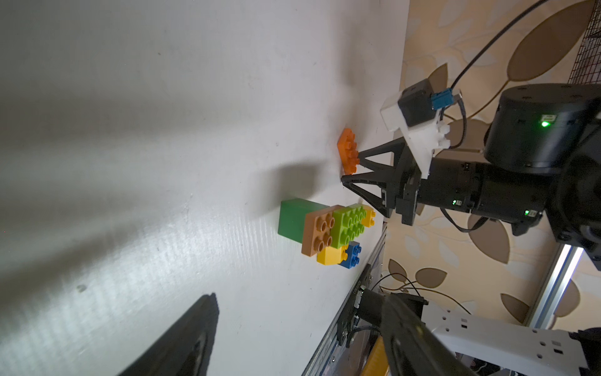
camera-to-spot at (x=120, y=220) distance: 3.9in
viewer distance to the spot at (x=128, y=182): 3.9in
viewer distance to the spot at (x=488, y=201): 9.2in
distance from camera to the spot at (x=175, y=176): 4.6in
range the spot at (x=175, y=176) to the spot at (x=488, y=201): 12.0in
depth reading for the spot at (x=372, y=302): 18.5in
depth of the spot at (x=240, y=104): 5.7in
